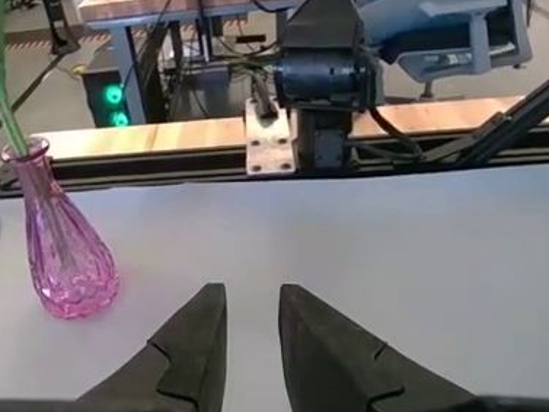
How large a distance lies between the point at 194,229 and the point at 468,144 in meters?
0.281

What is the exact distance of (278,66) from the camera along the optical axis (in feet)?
1.398

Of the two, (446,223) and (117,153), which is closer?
(446,223)

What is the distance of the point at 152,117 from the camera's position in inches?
69.20

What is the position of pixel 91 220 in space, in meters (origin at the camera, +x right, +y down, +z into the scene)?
(-0.186, 0.015, 0.461)

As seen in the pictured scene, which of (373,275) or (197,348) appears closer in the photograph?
(197,348)

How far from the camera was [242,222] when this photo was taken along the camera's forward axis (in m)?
0.449

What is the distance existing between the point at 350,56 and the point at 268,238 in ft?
0.558

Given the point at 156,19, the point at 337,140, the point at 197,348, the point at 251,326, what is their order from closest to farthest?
1. the point at 197,348
2. the point at 251,326
3. the point at 337,140
4. the point at 156,19

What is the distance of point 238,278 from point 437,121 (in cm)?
33.5

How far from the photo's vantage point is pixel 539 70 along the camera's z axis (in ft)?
9.106

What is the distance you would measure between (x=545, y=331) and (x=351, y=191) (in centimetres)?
19.8

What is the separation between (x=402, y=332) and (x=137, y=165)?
0.342m

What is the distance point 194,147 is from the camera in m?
0.572

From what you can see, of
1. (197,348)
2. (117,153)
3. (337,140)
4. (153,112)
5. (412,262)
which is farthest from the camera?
(153,112)

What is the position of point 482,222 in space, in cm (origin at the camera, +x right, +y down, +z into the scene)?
(17.9, 1.5, 43.4)

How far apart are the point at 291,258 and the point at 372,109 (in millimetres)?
169

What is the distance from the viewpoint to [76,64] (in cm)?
356.2

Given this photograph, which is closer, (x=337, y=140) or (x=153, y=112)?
(x=337, y=140)

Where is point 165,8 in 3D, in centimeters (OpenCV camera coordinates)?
(-32.6, -58.7, 139.1)

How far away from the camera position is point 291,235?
0.434 metres

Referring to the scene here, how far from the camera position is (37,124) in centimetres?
276.2

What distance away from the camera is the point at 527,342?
13.29 inches
